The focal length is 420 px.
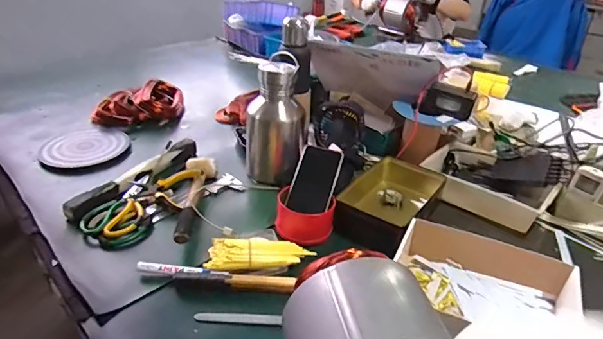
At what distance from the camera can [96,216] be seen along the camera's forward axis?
0.78m

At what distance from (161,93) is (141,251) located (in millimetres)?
633

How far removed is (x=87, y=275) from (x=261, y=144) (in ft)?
1.35

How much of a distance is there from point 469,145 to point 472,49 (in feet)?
3.14

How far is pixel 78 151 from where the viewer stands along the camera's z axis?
1.05 meters

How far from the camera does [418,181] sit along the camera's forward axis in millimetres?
926

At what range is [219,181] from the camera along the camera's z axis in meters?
0.92

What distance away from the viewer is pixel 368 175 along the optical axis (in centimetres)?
89.5

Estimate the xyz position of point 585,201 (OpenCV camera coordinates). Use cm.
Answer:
(52.1, 5.8, 77.2)

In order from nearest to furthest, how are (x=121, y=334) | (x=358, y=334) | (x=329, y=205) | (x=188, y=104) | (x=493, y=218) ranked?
(x=358, y=334) < (x=121, y=334) < (x=329, y=205) < (x=493, y=218) < (x=188, y=104)

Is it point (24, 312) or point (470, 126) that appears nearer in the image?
point (470, 126)

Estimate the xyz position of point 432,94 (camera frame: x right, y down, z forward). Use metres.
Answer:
(0.294, -0.168, 0.946)

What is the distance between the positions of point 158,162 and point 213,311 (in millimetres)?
427

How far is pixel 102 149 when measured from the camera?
3.441 ft

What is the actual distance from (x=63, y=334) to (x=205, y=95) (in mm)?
954

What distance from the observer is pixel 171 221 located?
78.2 centimetres

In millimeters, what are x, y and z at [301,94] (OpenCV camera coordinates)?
(1, -179, 996)

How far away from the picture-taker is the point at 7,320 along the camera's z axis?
58.83 inches

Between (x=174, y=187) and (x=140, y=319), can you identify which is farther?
(x=174, y=187)

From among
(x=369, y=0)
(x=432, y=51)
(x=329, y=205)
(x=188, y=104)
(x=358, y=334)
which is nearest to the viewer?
(x=358, y=334)

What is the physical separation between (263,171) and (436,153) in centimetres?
39.0

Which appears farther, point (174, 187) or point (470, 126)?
point (470, 126)

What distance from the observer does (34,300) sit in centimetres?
152.2
